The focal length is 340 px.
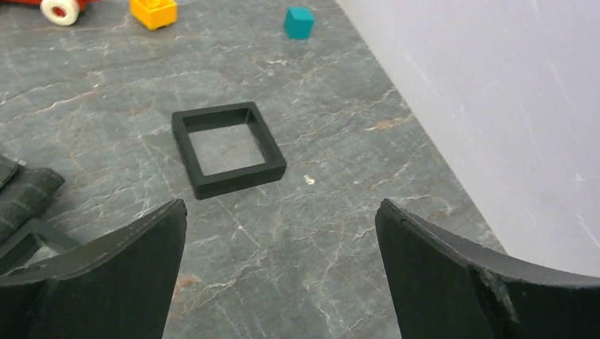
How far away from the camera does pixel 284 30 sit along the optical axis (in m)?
0.397

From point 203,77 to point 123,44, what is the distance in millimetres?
82

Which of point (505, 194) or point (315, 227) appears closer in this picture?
point (315, 227)

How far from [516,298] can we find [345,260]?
18.6 centimetres

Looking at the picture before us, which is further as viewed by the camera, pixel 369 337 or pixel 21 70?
pixel 21 70

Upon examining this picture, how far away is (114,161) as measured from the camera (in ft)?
0.781

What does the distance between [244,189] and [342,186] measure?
80 mm

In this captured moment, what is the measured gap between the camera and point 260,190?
259 mm

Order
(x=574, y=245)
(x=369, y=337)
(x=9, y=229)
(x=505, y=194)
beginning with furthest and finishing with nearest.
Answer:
(x=505, y=194) → (x=574, y=245) → (x=369, y=337) → (x=9, y=229)

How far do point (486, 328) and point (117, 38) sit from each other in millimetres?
357

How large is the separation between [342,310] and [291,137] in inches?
5.75

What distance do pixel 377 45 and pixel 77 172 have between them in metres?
0.391

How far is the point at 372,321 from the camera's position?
0.223 m

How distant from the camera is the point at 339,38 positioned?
0.421 m

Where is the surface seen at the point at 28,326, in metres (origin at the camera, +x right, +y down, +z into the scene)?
(-0.046, 0.027, 0.056)

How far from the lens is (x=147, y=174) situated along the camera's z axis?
240 mm

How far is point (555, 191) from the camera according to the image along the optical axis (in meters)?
0.285

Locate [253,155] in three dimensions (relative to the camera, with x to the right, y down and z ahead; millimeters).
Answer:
(-37, -11, 271)

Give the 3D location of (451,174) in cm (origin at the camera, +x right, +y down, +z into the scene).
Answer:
(14.3, 0.4, 33.0)

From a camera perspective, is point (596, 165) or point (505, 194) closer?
point (596, 165)

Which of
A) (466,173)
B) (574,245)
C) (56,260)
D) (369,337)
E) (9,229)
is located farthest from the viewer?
(466,173)

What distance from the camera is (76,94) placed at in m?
0.263

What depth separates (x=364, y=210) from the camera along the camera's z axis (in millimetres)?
275
